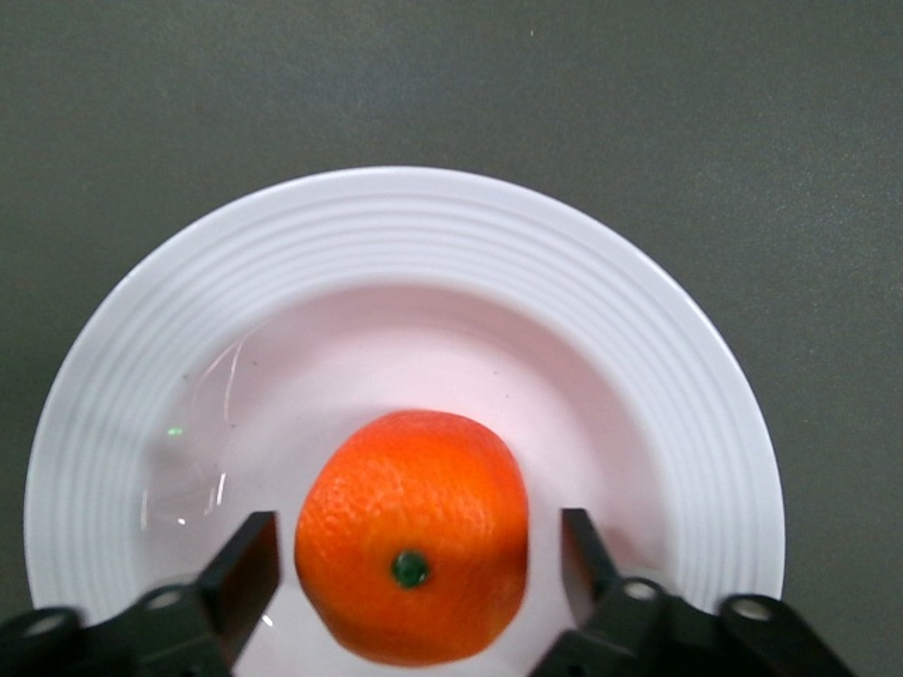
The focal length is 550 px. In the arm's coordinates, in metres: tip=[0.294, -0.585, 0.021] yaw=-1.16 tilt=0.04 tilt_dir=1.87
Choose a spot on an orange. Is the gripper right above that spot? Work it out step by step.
Orange: at (412, 532)
Where the gripper would land: (421, 551)
Error right in the image: about 0.002 m
Error up in the image: about 0.021 m
Image right, in the arm's axes = (cos(yaw), sin(yaw)) = (cos(-1.16), sin(-1.16)) = (0.399, -0.917)
Image up, in the arm's axes = (-sin(yaw), cos(yaw)) = (0.917, 0.399)
Move = error right * image right + error up * image up = 0.002 * (0.399, -0.917) + 0.021 * (0.917, 0.399) = (0.020, 0.007) m
New position = tip + move = (0.294, -0.585) + (0.020, 0.007) = (0.314, -0.578) m
Length of the move = sqrt(0.020^2 + 0.007^2) = 0.021 m
Lined up (within 0.02 m)? 0.021 >= 0.02, so no
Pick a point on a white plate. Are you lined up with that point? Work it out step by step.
White plate: at (333, 299)
Where the gripper would land: (421, 551)
Error right in the image: about -0.025 m
Error up in the image: about 0.076 m
Image right, in the arm's axes = (cos(yaw), sin(yaw)) = (cos(-1.16), sin(-1.16)) = (0.399, -0.917)
Image up, in the arm's axes = (-sin(yaw), cos(yaw)) = (0.917, 0.399)
Move = error right * image right + error up * image up = -0.025 * (0.399, -0.917) + 0.076 * (0.917, 0.399) = (0.060, 0.053) m
New position = tip + move = (0.294, -0.585) + (0.060, 0.053) = (0.354, -0.532) m
Length of the move = sqrt(0.060^2 + 0.053^2) = 0.080 m
Lined up (within 0.02 m)? 0.080 >= 0.02, so no
